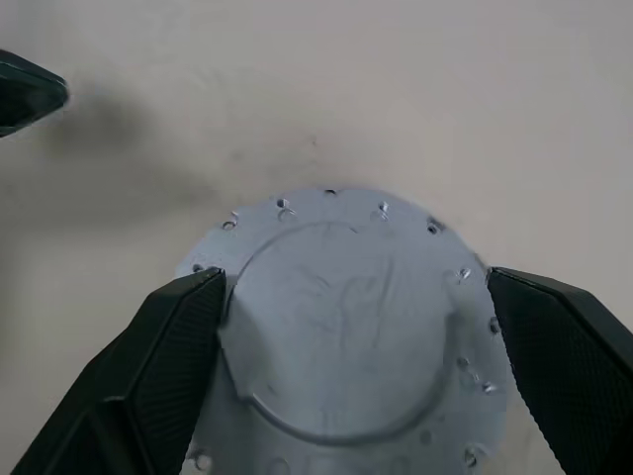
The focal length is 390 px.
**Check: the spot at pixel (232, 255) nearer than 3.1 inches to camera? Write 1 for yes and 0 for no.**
0

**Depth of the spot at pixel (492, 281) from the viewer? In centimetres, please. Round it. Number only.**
10

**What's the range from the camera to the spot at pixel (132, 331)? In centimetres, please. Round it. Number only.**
7

